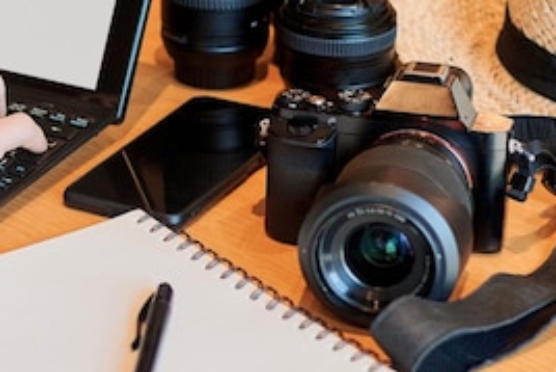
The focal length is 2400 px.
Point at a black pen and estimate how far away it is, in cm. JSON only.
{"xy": [148, 354], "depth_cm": 125.9}
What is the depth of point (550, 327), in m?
1.305
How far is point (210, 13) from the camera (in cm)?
155.7
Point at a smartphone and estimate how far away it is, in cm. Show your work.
Position in the image: (177, 163)
Edges: (73, 206), (268, 111)
Size in pixels = sqrt((268 - 73)^2 + (206 - 111)^2) = 217 px
Real size ≈ 13.3 cm
Depth = focal length * real size / size in pixels = 2400 * 13.3 / 217 = 147.1 cm
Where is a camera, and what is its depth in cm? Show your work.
Position in the image: (386, 186)
Edges: (299, 248), (503, 117)
Size in pixels = sqrt((503 - 299)^2 + (248 - 117)^2) = 242 px
Real size ≈ 13.3 cm
Depth = focal length * real size / size in pixels = 2400 * 13.3 / 242 = 131.9 cm
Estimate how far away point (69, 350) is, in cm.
128.1
